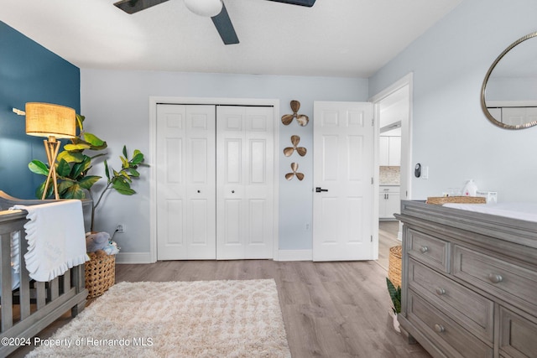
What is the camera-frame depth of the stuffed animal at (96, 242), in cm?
234.8
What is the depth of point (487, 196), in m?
1.487
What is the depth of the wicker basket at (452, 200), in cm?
142.3
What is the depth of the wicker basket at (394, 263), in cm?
212.1
